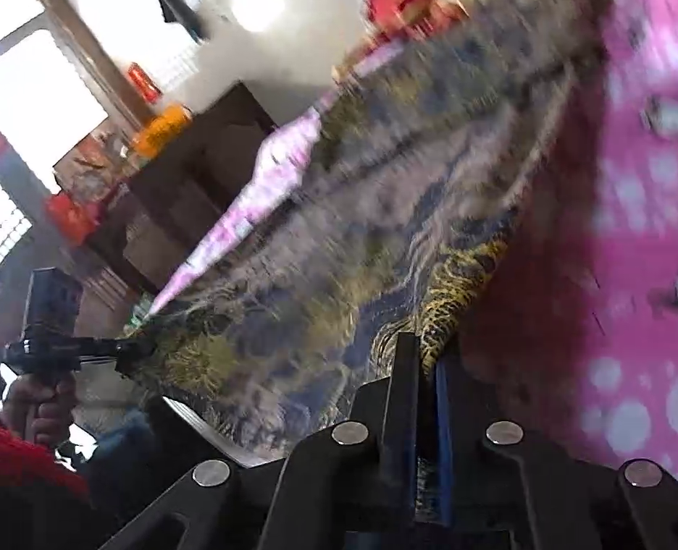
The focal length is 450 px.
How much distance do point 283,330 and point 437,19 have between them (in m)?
0.528

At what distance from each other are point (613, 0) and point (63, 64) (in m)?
3.165

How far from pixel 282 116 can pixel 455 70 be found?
1878 mm

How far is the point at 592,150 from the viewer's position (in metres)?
0.235

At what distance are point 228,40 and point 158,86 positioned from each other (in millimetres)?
748

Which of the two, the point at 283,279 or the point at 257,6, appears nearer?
the point at 283,279

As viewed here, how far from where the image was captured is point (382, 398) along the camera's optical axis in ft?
0.318

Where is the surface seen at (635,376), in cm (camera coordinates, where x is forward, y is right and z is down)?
(14.5, 11.4, 4.4)

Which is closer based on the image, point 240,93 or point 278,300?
point 278,300

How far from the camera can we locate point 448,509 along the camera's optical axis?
66mm

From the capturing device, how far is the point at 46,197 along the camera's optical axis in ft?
6.988

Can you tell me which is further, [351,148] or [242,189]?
[242,189]

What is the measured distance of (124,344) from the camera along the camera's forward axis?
1.442 feet

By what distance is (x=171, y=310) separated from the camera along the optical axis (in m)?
0.471

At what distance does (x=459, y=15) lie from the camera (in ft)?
1.807

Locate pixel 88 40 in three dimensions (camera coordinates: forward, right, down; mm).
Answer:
(2347, -1775, -1466)

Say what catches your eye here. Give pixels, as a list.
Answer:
- dark cabinet (187, 179)

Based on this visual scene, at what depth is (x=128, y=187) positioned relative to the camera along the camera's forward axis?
5.475 feet
